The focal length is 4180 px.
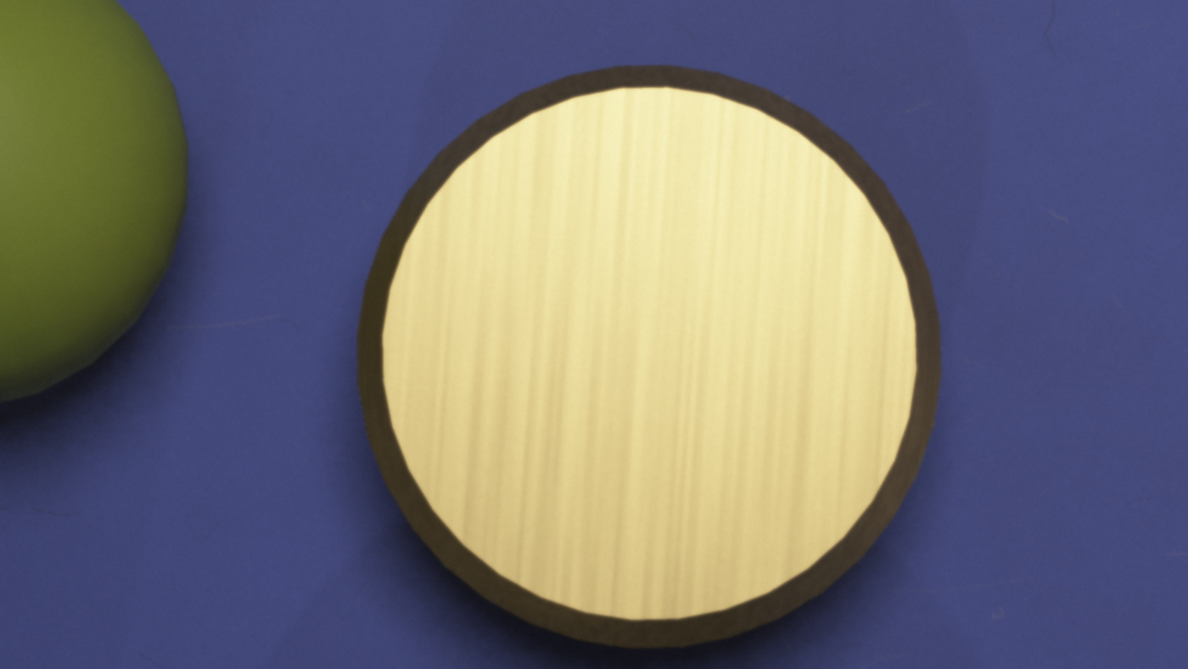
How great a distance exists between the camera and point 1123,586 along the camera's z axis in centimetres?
63.5

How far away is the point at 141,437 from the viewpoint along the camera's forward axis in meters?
0.637

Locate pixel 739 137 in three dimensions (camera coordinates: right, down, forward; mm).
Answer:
(21, -28, 605)

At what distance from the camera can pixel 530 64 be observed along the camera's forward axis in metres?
0.642

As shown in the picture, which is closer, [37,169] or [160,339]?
[37,169]

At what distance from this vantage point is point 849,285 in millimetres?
603

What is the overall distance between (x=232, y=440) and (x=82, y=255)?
61 millimetres

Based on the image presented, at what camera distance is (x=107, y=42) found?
59.2 cm

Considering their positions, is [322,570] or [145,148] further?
[322,570]

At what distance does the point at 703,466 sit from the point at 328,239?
0.076 metres

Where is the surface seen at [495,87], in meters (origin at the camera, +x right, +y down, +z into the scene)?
(-0.015, -0.038, 0.641)

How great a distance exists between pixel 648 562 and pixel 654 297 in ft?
0.125

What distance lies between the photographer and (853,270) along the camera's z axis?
0.604 meters

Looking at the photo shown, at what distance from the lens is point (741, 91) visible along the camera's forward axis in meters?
0.608

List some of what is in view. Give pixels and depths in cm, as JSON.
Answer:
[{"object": "can", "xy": [648, 356], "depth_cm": 60.3}]

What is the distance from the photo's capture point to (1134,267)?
63.9 cm

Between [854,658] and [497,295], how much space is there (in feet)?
0.270
